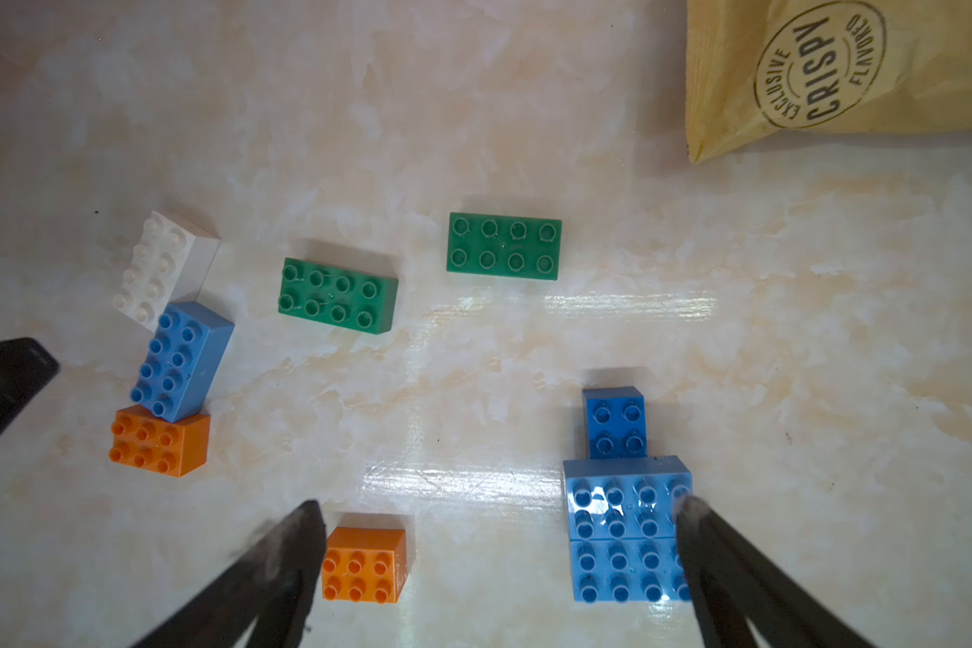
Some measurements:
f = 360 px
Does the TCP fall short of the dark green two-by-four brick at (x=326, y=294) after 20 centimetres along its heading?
no
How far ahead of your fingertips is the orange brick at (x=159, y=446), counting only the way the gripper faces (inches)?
about 4.2 inches
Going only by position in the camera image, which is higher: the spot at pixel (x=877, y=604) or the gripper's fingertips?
the gripper's fingertips
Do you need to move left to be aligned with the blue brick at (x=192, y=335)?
yes
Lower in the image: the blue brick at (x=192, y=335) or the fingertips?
the fingertips
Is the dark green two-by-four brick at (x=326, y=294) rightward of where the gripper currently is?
no
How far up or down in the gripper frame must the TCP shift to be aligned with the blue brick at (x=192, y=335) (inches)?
0.9 inches down
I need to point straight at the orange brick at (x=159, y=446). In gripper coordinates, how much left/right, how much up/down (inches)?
8.5 inches left and 3.3 inches down
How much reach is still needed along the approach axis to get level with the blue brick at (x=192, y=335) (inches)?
about 5.2 inches
